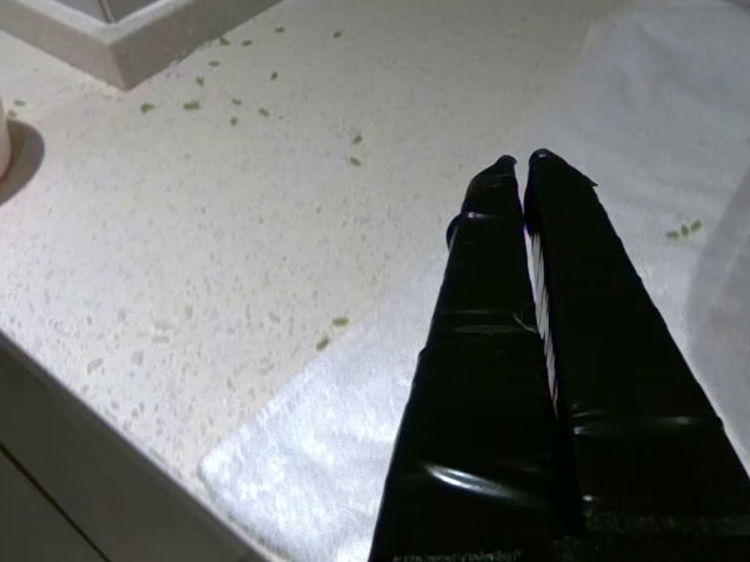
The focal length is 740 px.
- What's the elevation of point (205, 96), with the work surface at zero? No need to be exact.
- Roughly 0 centimeters.
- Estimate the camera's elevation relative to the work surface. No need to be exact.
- Roughly 31 centimeters.
